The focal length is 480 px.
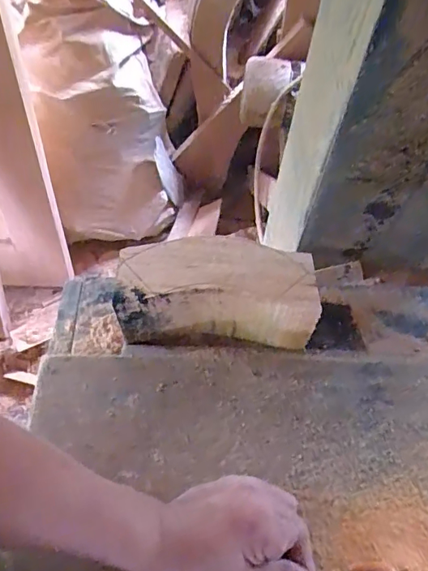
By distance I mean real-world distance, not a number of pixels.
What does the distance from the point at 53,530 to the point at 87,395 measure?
14.8 cm

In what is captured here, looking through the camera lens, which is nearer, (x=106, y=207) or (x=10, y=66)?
(x=10, y=66)

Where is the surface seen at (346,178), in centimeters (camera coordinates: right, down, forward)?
(12.9, -10.4, 46.7)

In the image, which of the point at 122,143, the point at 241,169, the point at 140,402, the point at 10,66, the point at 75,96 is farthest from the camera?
the point at 241,169

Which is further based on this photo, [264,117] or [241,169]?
[241,169]

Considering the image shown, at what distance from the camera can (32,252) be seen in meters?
1.391

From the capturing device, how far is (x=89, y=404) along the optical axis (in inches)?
18.15

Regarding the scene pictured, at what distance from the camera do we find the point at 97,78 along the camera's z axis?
3.923ft

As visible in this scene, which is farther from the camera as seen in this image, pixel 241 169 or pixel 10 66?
pixel 241 169

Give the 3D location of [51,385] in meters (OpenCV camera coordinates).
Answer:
(-0.159, 0.098, 0.468)

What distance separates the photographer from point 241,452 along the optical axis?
0.440 metres

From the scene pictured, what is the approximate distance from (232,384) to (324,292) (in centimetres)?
15.9

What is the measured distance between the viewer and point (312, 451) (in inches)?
17.44

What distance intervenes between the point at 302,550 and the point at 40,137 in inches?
45.23

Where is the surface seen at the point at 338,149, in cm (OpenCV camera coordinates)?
(11.4, -12.4, 43.9)

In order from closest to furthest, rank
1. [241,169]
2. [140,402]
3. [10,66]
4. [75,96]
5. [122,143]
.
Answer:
[140,402] → [10,66] → [75,96] → [122,143] → [241,169]

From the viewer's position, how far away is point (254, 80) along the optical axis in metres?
1.240

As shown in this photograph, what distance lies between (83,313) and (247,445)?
0.226 metres

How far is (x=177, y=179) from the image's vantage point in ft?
5.022

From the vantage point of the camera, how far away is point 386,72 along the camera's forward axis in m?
0.367

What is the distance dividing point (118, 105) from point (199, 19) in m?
0.356

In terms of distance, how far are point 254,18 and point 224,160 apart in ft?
1.543

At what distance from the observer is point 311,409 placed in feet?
1.518
